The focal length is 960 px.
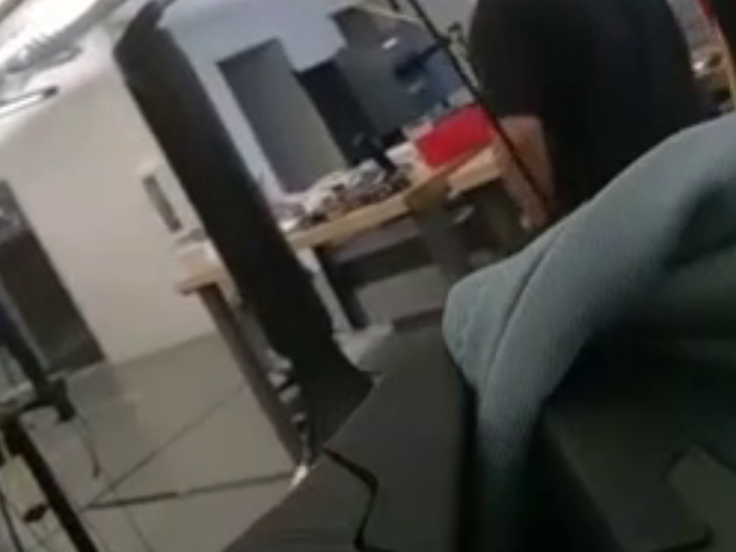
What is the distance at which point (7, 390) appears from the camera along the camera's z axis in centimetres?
259.4

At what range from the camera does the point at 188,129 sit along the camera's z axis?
1708mm

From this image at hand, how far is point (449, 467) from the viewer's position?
71 millimetres

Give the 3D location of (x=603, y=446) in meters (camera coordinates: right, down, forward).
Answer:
(0.018, 0.013, 0.074)

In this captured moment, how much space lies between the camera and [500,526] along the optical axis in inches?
3.38

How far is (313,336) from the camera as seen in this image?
1.845m

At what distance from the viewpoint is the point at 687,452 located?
0.073 meters

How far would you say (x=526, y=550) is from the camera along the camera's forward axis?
0.288 feet

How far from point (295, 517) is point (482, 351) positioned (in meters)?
0.034

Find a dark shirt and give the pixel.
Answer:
[574,31]

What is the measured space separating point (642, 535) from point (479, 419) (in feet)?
0.083

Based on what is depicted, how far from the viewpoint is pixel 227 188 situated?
1.729 metres

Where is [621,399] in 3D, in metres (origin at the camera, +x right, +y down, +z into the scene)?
(0.022, 0.011, 0.084)
